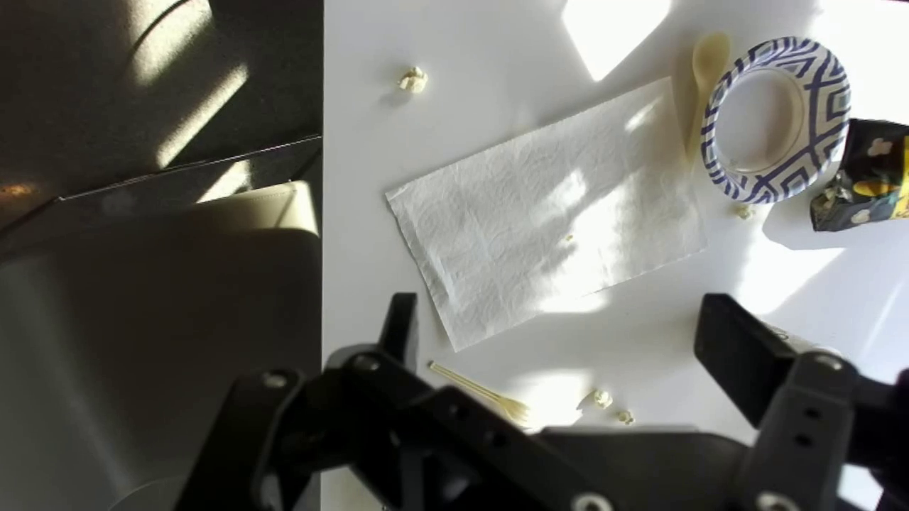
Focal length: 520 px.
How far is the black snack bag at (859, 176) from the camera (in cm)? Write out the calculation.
True size ≈ 11.1 cm
Endpoints: (859, 119), (859, 225)
Size in pixels = 225 - 119 = 106 px
Distance from the camera = focal length · true size / size in pixels = 520 · 11.1 / 106 = 54.5 cm
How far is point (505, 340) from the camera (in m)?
0.54
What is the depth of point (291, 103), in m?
1.16
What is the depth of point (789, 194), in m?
0.50
